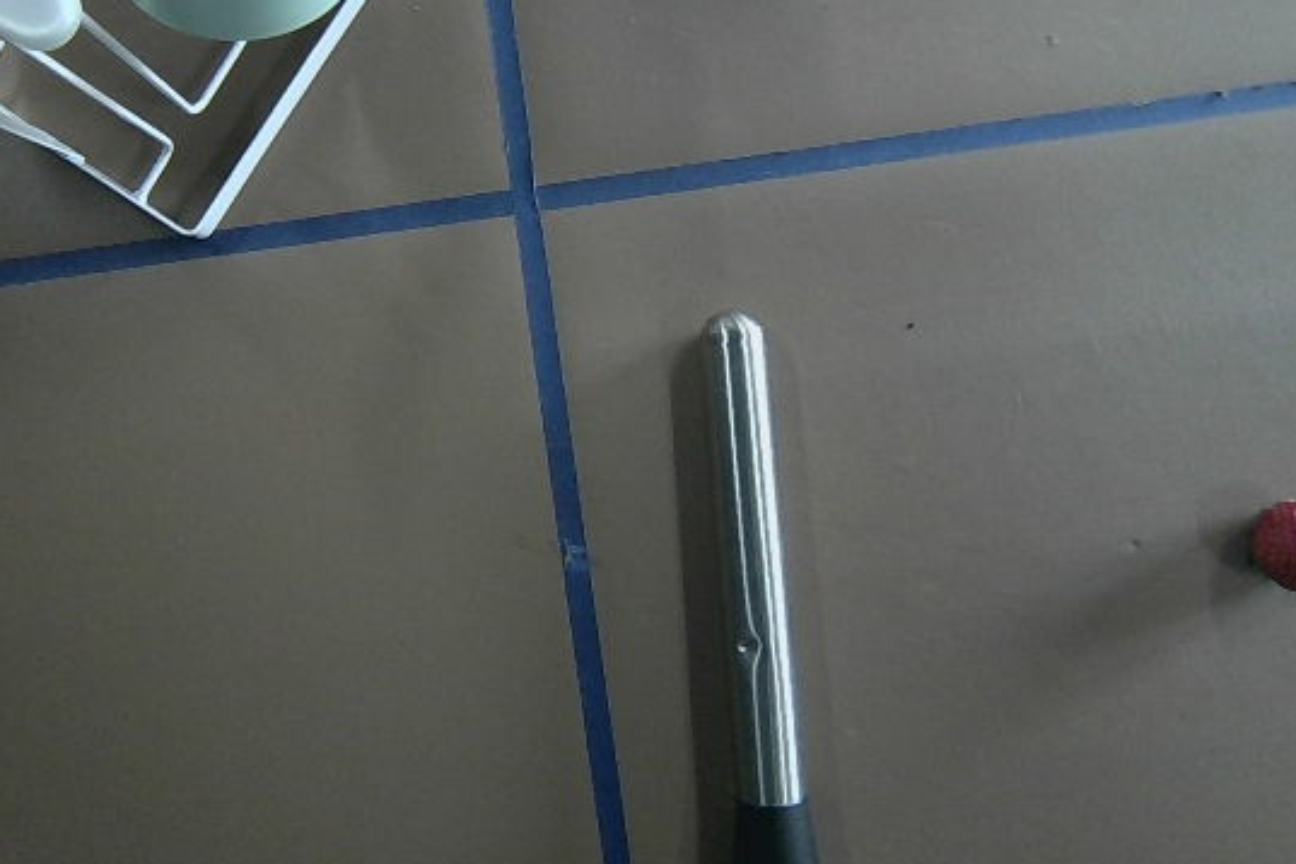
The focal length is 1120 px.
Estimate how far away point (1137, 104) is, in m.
0.42
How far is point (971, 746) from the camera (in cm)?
41.0
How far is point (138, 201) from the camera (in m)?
0.41
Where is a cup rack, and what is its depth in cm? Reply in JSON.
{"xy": [162, 114], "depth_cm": 42.2}
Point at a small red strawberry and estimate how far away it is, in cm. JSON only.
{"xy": [1289, 549], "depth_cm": 39.1}
